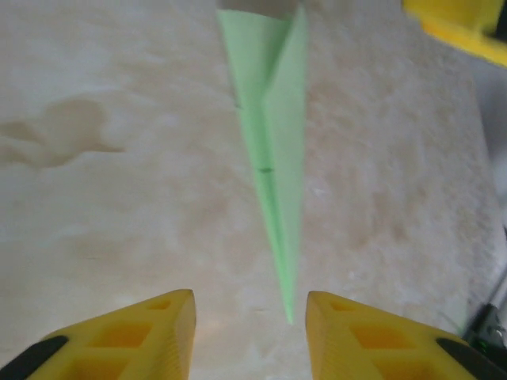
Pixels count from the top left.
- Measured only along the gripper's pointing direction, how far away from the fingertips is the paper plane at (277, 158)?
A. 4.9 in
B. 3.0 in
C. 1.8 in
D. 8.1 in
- A.
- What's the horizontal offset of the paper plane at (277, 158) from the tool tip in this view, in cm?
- right: 1.7 cm
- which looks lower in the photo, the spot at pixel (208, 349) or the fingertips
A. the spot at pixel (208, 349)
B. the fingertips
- A.
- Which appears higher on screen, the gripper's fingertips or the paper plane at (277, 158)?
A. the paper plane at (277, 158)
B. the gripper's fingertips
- A.
